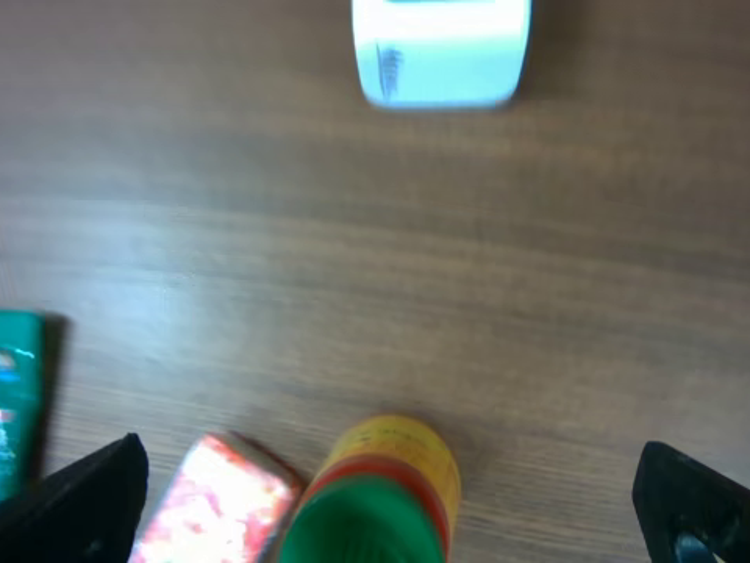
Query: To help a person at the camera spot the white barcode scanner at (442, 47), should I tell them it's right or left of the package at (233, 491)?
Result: right
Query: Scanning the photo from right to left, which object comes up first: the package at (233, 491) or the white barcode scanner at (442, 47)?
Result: the white barcode scanner
